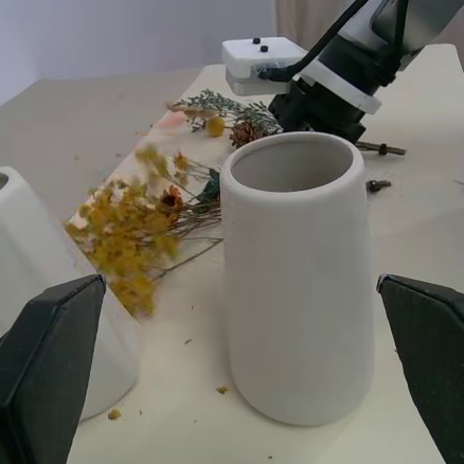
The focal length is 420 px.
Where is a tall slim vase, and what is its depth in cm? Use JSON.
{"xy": [292, 270], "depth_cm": 16.0}
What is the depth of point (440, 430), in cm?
7.7
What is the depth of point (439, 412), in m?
0.076
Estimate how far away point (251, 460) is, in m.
0.208
